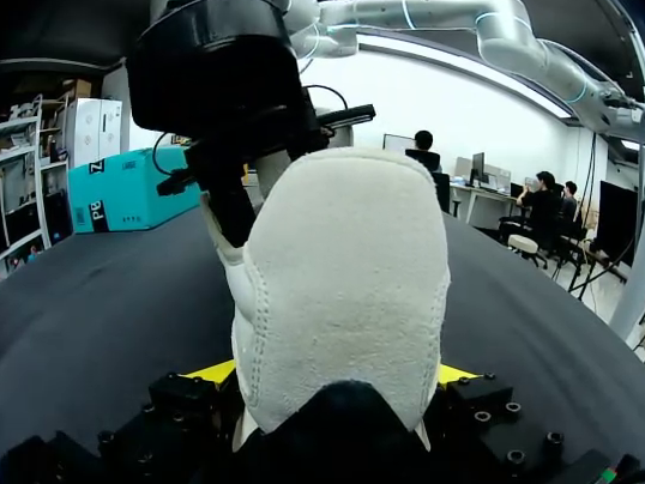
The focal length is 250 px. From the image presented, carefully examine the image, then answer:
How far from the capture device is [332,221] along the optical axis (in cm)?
6.5

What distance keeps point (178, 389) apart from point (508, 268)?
1.302 ft

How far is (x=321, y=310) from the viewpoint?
0.06 metres

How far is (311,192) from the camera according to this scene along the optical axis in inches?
2.62

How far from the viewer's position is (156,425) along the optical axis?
0.04 metres

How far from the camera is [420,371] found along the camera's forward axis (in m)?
0.06

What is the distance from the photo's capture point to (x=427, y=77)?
2.72 m

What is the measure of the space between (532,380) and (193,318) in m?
0.26

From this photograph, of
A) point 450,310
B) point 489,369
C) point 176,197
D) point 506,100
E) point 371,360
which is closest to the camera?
point 371,360

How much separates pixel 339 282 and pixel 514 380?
158 mm

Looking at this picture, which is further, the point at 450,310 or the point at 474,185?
the point at 474,185

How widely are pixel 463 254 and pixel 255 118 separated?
13.48 inches

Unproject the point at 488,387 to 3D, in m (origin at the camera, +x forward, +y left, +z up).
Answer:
(0.058, -0.053, -0.045)

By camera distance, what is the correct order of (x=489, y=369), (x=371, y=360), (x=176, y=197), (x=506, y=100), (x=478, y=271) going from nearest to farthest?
(x=371, y=360), (x=489, y=369), (x=478, y=271), (x=176, y=197), (x=506, y=100)

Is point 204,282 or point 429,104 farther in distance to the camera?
point 429,104

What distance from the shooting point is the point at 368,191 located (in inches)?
2.55

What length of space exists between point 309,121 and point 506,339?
0.703 ft

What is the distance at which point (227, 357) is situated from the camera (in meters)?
0.14

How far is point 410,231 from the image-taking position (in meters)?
0.06

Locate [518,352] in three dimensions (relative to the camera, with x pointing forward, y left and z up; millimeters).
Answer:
(139, -153, -83)

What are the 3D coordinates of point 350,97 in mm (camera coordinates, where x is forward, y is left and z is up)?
(2855, -338, 1860)

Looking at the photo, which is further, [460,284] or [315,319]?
[460,284]

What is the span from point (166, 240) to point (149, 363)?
27.7 cm
